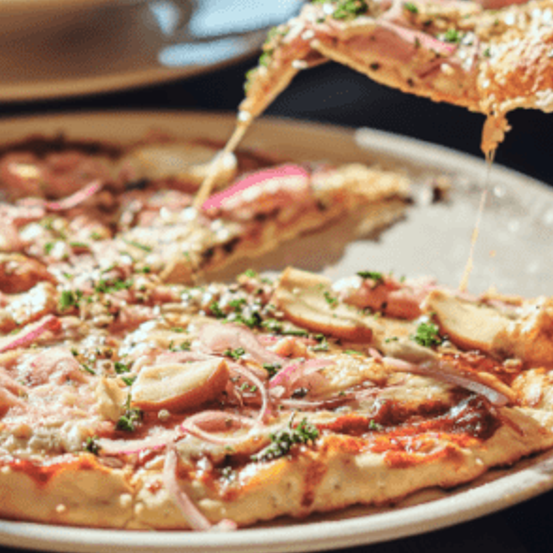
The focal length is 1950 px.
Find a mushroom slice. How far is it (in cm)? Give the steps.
Pixel: (318, 307)
Endpoints: (277, 279), (369, 341)
Size in the image = √((369 − 277)² + (341 − 279)²) = 111 px
True size ≈ 3.3 cm
Distance = focal length × true size / size in the image = 1950 × 3.3 / 111 = 58.0 cm
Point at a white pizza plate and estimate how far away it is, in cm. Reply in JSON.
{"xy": [409, 247], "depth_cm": 62.9}
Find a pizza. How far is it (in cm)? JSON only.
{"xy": [108, 339], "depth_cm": 57.2}
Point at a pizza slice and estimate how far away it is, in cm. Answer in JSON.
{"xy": [433, 49], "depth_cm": 59.7}
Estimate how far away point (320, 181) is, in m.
0.647
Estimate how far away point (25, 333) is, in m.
0.566
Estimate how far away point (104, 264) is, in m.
0.614
